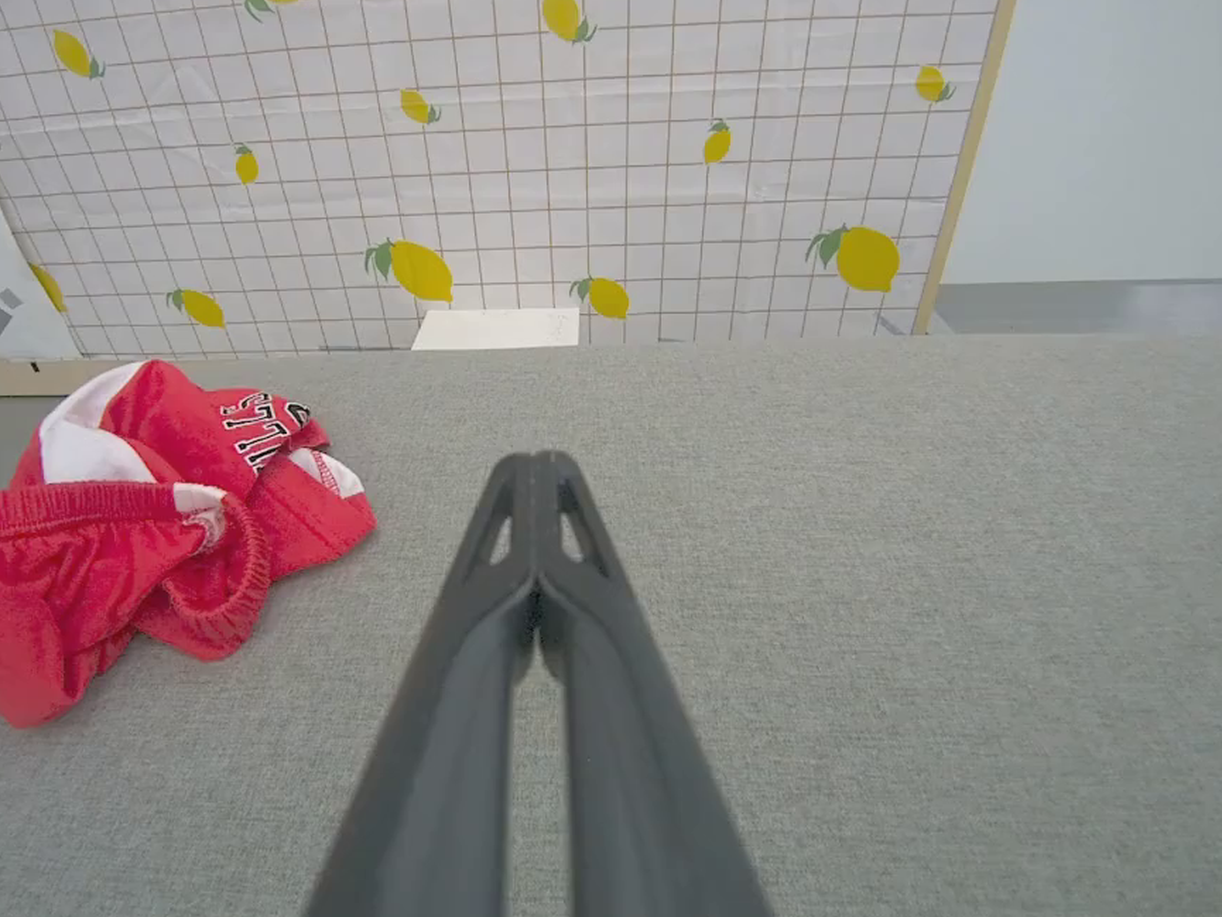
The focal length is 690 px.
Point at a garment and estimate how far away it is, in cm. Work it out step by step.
Location: (177, 498)
Edges: (50, 414), (185, 651)
Size in pixels = √((185 - 50)² + (651 - 414)²) = 273 px
Real size ≈ 11.1 cm
Distance from the camera = focal length × real size / size in pixels = 690 × 11.1 / 273 = 28.1 cm
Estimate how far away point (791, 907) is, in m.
0.185
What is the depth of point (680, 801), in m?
0.058
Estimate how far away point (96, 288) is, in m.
1.028
